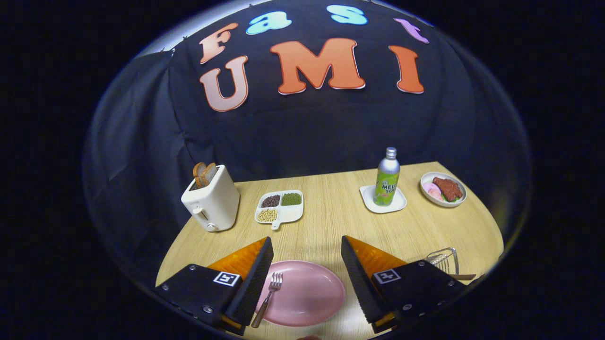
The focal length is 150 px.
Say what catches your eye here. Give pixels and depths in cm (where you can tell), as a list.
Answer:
- fork (268, 299)
- light wooden table (331, 222): 41.8 cm
- big black cloth wall (302, 127): 65.3 cm
- pink plate (312, 295)

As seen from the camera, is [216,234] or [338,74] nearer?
[216,234]

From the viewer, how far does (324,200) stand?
513mm

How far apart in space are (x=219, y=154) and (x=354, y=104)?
0.774m

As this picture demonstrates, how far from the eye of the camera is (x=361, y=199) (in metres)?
0.481

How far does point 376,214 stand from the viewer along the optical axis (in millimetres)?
408

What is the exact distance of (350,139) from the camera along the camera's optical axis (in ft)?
2.164

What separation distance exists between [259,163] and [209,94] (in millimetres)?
527

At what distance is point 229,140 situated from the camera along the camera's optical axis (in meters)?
0.731

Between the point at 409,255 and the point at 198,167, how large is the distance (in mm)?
666

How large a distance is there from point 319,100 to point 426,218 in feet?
2.061

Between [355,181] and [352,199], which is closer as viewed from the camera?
[352,199]

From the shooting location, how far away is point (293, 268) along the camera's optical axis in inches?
11.05

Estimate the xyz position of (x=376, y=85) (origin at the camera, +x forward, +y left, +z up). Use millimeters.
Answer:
(499, -294, 443)

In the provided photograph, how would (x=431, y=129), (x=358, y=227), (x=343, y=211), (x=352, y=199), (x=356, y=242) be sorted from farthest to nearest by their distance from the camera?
1. (x=431, y=129)
2. (x=352, y=199)
3. (x=343, y=211)
4. (x=358, y=227)
5. (x=356, y=242)

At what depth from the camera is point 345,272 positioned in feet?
0.871

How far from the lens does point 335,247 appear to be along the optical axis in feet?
1.103

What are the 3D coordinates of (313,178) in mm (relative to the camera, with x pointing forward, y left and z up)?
(658, -26, -10)
